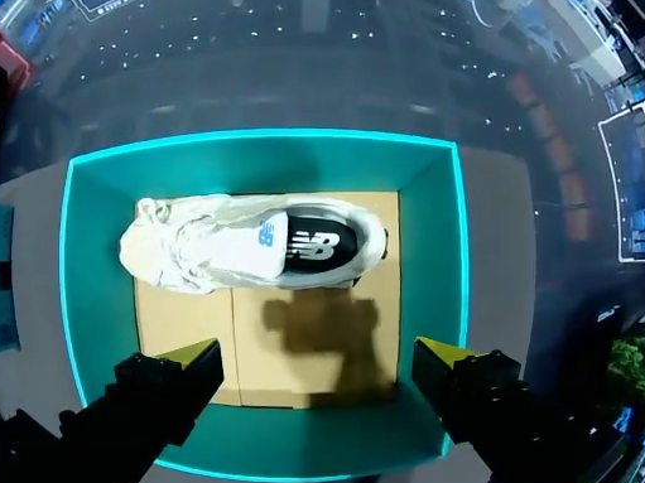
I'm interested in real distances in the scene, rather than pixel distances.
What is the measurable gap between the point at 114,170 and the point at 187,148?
3.89 inches

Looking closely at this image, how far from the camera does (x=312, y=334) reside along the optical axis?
0.310 meters

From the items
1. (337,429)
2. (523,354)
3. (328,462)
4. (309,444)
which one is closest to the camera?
(328,462)

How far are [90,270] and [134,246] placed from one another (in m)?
0.060

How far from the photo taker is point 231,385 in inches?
11.62

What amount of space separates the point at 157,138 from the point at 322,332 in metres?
0.357

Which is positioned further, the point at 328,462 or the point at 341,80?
the point at 341,80

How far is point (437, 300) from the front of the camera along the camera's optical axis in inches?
9.26

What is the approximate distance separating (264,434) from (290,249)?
0.695 feet

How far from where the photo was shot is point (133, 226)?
9.52 inches

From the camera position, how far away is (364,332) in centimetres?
31.6

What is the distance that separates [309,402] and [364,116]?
0.398m

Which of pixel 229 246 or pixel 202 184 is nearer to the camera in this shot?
pixel 229 246

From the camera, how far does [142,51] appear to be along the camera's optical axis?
1.064ft

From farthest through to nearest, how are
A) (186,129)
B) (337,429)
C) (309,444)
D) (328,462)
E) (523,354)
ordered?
(523,354) → (186,129) → (337,429) → (309,444) → (328,462)

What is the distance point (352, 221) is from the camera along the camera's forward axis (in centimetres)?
23.0

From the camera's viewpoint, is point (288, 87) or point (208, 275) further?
point (288, 87)

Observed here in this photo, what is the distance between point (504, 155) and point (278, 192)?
1.280 feet

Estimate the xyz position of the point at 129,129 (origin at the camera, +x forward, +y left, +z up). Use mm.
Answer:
(312, 301, 180)

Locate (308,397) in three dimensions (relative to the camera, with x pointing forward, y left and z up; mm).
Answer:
(302, 17, -201)

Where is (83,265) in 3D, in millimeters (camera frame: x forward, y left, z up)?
(192, 243, -23)

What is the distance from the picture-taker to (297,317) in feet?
1.018

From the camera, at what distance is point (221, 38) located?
340 millimetres
